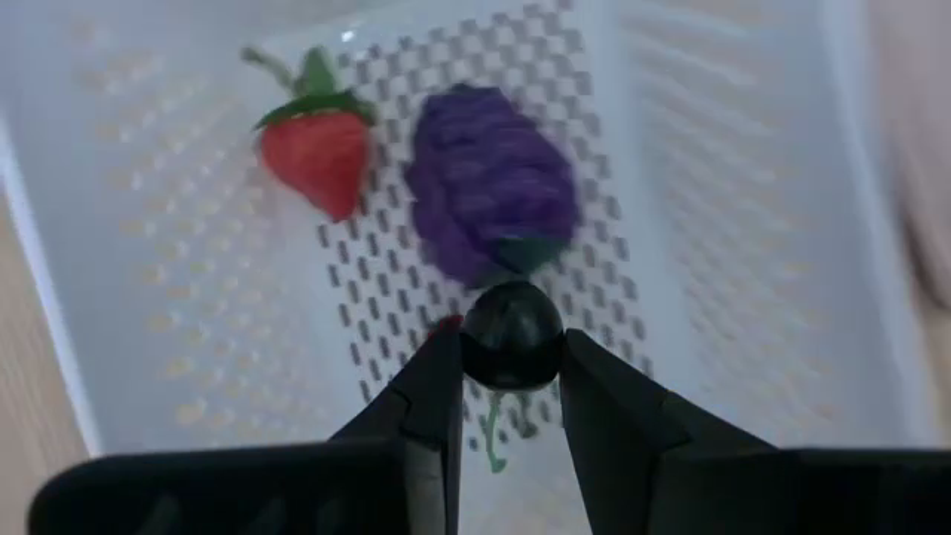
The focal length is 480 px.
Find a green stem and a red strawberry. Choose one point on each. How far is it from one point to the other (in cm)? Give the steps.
Green stem: pixel (497, 462), depth ≈ 16.2 cm
Red strawberry: pixel (315, 134), depth ≈ 13.5 cm
Difference in the image plane ≈ 11.6 cm
Depth difference = 16.2 - 13.5 = 2.7 cm
Straight-line distance = √(difference in the image plane² + depth difference²) = √(11.6² + 2.7²) = 11.9 cm
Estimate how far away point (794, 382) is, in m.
0.15
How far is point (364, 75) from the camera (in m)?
0.16
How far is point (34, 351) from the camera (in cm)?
17.1
